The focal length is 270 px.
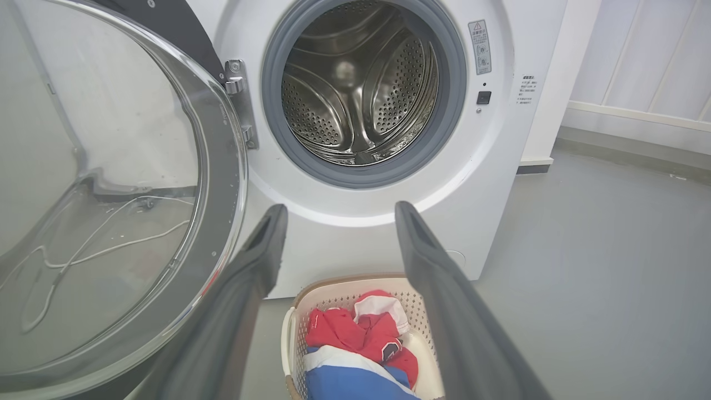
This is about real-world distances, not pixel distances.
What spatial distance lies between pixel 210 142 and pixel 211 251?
14.1 cm

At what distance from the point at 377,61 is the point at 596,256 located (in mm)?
877

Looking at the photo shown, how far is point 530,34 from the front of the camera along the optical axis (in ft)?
1.335

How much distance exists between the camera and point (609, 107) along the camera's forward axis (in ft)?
4.956

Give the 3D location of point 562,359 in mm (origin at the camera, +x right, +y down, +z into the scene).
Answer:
(441, 352, 546)

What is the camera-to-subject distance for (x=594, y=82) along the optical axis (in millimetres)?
1511

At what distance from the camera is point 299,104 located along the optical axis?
0.811m

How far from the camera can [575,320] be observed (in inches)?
24.44

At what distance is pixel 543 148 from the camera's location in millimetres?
1243

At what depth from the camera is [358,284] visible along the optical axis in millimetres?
561

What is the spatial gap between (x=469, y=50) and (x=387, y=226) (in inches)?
13.79

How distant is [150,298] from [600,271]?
40.78 inches

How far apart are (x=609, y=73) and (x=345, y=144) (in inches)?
64.77

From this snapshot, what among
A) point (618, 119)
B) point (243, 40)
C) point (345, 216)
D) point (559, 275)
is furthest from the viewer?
point (618, 119)

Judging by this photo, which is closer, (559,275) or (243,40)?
(243,40)

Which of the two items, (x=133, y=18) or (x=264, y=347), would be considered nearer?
(x=133, y=18)

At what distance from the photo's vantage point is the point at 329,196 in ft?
1.772

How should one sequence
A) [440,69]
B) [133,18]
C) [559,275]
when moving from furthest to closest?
[559,275] > [440,69] > [133,18]

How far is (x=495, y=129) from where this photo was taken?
0.491 m

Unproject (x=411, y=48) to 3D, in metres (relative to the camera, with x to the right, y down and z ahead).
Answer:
(0.168, -0.406, 0.764)

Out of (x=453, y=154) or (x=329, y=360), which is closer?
(x=329, y=360)

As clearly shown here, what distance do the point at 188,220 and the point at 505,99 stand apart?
522 mm

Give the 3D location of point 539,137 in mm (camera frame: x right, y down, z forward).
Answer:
(847, -247, 1209)
